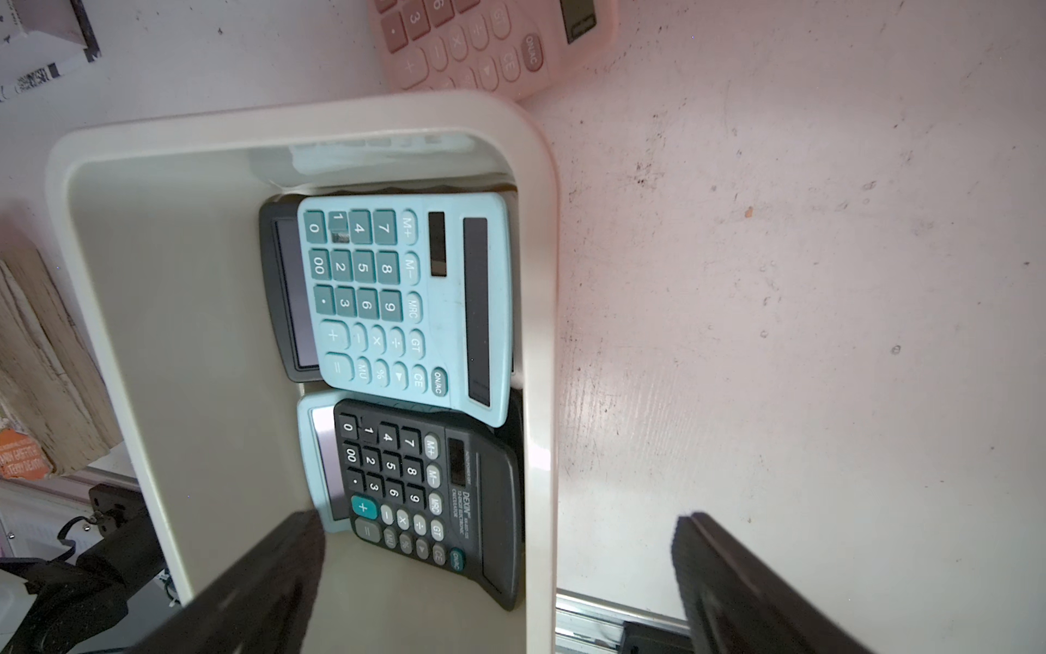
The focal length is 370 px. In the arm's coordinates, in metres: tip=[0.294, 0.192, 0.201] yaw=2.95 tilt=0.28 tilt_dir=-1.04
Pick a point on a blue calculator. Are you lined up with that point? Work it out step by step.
Blue calculator: at (408, 264)
Where the gripper would land: (532, 430)
Error right in the image ≈ -0.076 m
Error up in the image ≈ 0.052 m
Image right, in the arm's axes = (cos(yaw), sin(yaw)) = (cos(2.95), sin(2.95)) = (-0.982, 0.190)
Image up, in the arm's axes = (-sin(yaw), cos(yaw)) = (-0.190, -0.982)
Move = error right × image right + error up × image up = -0.076 × (-0.982, 0.190) + 0.052 × (-0.190, -0.982) = (0.065, -0.066) m
New position = tip + move = (0.294, 0.192) + (0.065, -0.066) = (0.359, 0.126) m
Distance to move = √(0.065² + (-0.066)²) = 0.093 m
Lined up (within 0.02 m)? 0.093 ≥ 0.02, so no
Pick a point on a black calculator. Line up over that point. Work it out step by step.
Black calculator: at (412, 475)
Where the gripper would land: (532, 430)
Error right in the image ≈ -0.091 m
Error up in the image ≈ -0.085 m
Image right, in the arm's axes = (cos(yaw), sin(yaw)) = (cos(2.95), sin(2.95)) = (-0.982, 0.190)
Image up, in the arm's axes = (-sin(yaw), cos(yaw)) = (-0.190, -0.982)
Move = error right × image right + error up × image up = -0.091 × (-0.982, 0.190) + (-0.085) × (-0.190, -0.982) = (0.106, 0.066) m
New position = tip + move = (0.294, 0.192) + (0.106, 0.066) = (0.400, 0.258) m
Distance to move = √(0.106² + 0.066²) = 0.125 m
Lined up to begin with (within 0.02 m)? 0.125 ≥ 0.02, so no
